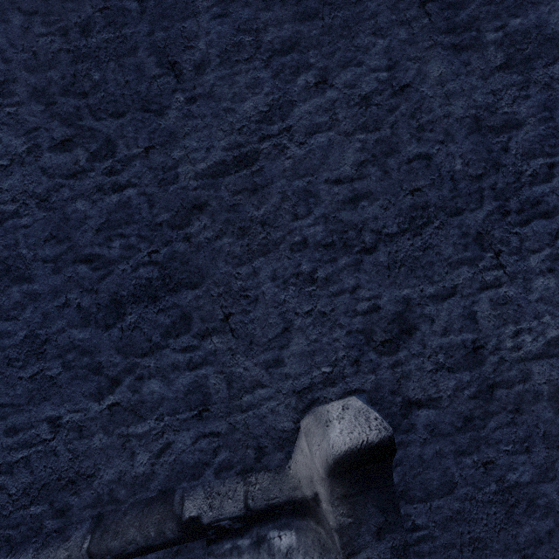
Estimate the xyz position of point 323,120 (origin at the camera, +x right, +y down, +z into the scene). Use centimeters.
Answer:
(32, -115, 201)

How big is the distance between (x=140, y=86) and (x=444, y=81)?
2219 mm

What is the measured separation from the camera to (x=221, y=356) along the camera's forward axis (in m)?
1.92

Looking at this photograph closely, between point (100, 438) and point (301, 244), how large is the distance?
188cm

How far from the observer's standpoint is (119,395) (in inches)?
74.7

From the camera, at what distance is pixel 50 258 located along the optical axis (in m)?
1.94

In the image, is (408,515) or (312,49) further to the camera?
(312,49)

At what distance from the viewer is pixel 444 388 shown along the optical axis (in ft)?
6.15

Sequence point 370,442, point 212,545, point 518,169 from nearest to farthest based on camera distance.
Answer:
point 370,442, point 212,545, point 518,169

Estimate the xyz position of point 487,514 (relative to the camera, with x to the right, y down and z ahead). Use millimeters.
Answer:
(1356, 1527, 1819)

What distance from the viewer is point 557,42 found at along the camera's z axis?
2006mm

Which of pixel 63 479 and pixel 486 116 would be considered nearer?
pixel 63 479

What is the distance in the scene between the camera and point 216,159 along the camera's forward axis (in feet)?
6.62

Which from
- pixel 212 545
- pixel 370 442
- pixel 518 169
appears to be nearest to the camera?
pixel 370 442

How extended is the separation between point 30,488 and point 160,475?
0.81 metres

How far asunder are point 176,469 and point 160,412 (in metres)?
0.39

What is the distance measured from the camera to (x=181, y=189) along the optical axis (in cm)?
201

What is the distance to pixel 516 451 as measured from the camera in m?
1.84

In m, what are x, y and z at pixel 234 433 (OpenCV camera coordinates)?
(-0.30, 1.04, 1.89)

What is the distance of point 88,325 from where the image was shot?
1.92m

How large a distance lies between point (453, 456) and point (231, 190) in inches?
92.5

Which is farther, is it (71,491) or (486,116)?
(486,116)

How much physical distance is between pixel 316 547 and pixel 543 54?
142 inches
